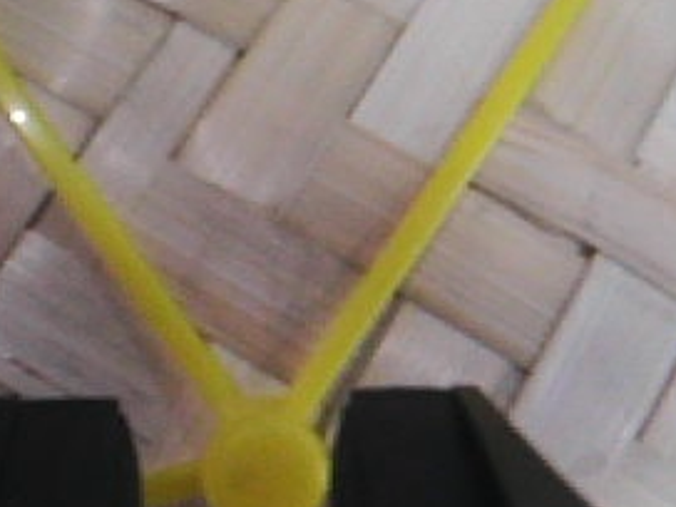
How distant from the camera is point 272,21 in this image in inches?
6.11

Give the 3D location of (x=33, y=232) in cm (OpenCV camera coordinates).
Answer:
(-3.7, -0.2, 14.8)

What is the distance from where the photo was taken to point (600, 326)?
6.19 inches

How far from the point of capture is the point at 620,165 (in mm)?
160

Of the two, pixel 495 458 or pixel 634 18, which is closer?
pixel 495 458

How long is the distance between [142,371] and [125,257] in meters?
0.014

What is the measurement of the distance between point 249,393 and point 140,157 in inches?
1.25

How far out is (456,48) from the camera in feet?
0.517

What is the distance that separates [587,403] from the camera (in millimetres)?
156

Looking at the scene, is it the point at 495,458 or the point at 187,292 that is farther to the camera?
the point at 187,292

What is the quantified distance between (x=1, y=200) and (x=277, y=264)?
1.38 inches

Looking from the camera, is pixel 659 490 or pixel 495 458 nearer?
pixel 495 458

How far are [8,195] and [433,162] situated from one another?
5.3 cm

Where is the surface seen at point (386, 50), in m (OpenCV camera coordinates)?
(0.006, -0.026, 0.156)

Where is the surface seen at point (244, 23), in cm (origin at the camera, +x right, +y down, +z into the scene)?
(-1.2, -2.9, 15.5)

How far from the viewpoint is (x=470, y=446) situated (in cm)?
10.6

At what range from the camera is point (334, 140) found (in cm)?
15.3

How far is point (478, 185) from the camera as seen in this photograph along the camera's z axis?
155 mm

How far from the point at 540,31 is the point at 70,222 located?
0.214ft

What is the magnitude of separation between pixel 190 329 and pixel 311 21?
0.043 metres

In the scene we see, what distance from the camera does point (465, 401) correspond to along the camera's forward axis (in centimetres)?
11.1
